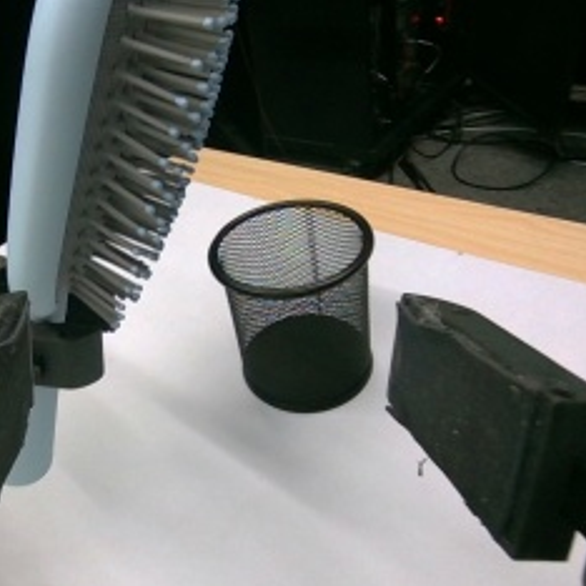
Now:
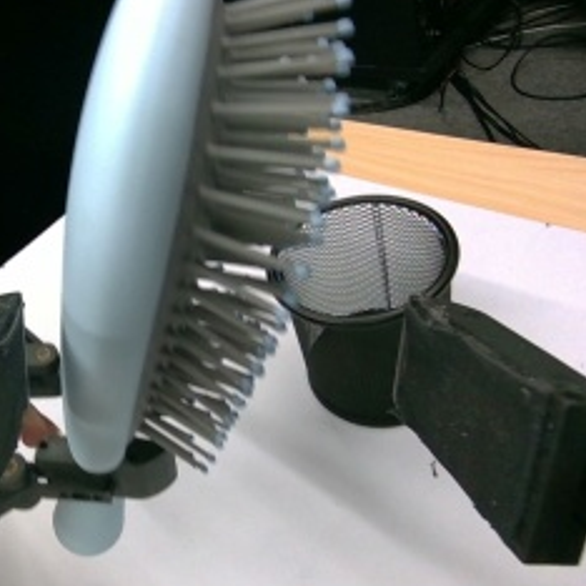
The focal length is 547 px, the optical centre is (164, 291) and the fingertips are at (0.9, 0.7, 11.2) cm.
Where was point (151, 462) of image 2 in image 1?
[83, 339]
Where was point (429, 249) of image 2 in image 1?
[351, 242]
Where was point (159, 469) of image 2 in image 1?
[89, 351]
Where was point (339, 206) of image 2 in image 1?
[277, 208]
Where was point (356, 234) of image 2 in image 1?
[291, 231]
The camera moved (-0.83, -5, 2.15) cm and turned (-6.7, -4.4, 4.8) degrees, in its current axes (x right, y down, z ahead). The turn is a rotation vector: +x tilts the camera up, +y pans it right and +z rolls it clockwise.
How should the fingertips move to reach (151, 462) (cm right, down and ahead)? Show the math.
Same point in image 1: (83, 339)
Lens distortion: small
With the camera's turn undone = (83, 339) rotated by (6.7, 4.4, -4.8) degrees = (127, 280)
Disparity in y = 280 − 462 = -182 px
Pixels from centre = 280 − 291 = -11 px
Depth = (focal length × move down − pixels from centre × move ahead) / disparity = (547 × (-5) − (-11) × 2.15) / (-182) = (-2735 − (-23.65)) / (-182) = -2711.35 / (-182) = 14.9 cm
Right of the camera = (x − centre x) × depth / focal length = (151 − 164) × 14.9 / 547 = -0.4 cm
Down from the camera = (y − centre y) × depth / focal length = (462 − 291) × 14.9 / 547 = 4.7 cm
Offset = (right, down, depth) − fingertips = (-0.4, 4.7, 14.9) − (0.9, 0.7, 11.2) = (-1.3, 4.0, 3.7) cm
Between the fingers? no
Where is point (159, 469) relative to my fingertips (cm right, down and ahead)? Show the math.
Same point in image 1: (89, 351)
Lens distortion: small
With the camera's turn undone = (89, 351) rotated by (6.7, 4.4, -4.8) degrees = (134, 291)
Disparity in y = 291 − 469 = -178 px
Pixels from centre = 291 − 291 = 0 px
Depth = (focal length × move down − pixels from centre × move ahead) / disparity = (547 × (-5) − 0 × 2.15) / (-178) = (-2735 − 0) / (-178) = -2735 / (-178) = 15.4 cm
Right of the camera = (x − centre x) × depth / focal length = (159 − 164) × 15.4 / 547 = -0.1 cm
Down from the camera = (y − centre y) × depth / focal length = (469 − 291) × 15.4 / 547 = 5.0 cm
Offset = (right, down, depth) − fingertips = (-0.1, 5.0, 15.4) − (0.9, 0.7, 11.2) = (-1.0, 4.3, 4.2) cm
Between the fingers? no
